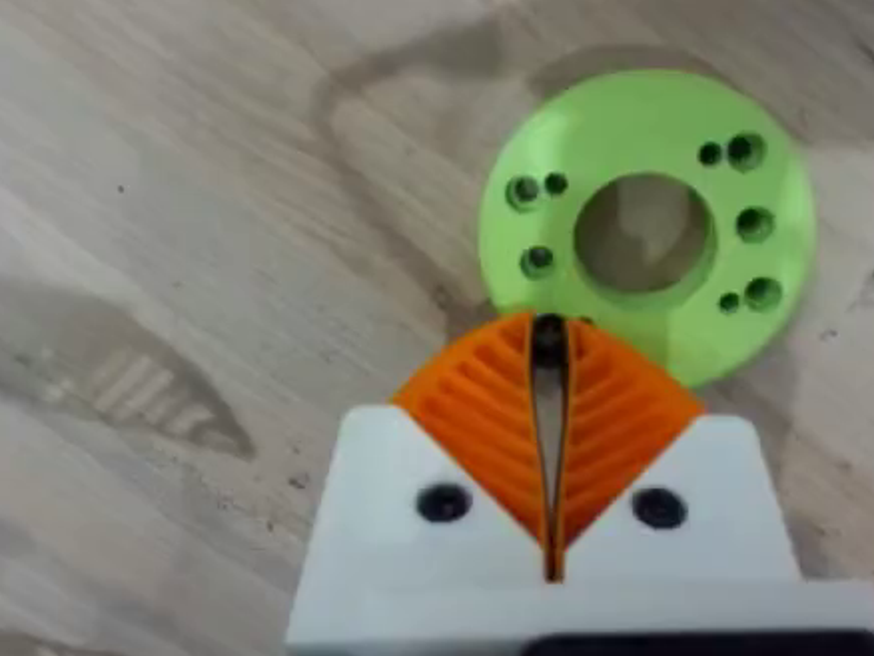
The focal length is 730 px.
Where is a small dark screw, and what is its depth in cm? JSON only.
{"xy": [661, 509], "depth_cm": 13.7}
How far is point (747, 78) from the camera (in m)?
0.198
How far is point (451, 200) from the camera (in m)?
0.213
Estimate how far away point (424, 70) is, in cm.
20.3
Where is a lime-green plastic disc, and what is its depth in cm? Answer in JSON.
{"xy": [651, 120], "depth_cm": 18.4}
